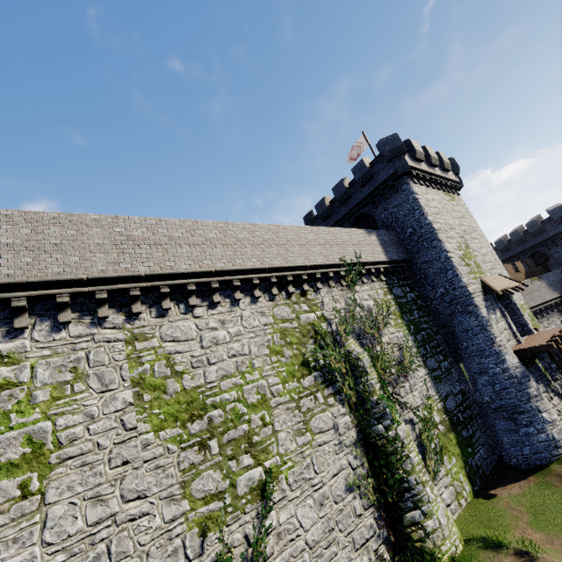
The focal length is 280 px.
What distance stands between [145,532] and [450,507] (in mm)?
14110

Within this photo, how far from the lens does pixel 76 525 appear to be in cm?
706

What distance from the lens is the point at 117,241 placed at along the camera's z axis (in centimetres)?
1013

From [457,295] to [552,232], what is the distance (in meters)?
25.5

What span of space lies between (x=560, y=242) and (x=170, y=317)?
43.8m

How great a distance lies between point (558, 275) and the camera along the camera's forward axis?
30.8 metres

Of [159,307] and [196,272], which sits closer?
[159,307]

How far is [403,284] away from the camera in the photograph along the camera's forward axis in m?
20.3

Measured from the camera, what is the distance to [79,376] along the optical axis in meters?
8.34

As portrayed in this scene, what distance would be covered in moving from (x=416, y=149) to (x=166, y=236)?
68.1 feet

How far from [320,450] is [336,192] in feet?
67.7

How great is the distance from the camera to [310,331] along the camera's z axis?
13773 millimetres

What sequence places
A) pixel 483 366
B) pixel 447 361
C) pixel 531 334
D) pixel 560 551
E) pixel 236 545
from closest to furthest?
1. pixel 236 545
2. pixel 560 551
3. pixel 483 366
4. pixel 447 361
5. pixel 531 334

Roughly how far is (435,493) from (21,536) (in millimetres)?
14317

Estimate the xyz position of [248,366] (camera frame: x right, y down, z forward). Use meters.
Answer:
(-1.29, 3.44, 11.30)

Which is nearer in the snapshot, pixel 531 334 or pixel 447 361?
pixel 447 361

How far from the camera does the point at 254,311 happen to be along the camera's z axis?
494 inches

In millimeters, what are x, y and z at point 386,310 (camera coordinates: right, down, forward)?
(6719, 1868, 17844)

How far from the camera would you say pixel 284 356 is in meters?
12.4

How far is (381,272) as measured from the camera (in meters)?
18.9

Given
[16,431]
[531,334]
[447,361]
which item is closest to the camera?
[16,431]

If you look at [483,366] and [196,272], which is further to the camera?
[483,366]

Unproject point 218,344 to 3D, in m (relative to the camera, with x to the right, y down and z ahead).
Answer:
(-2.46, 2.49, 11.01)
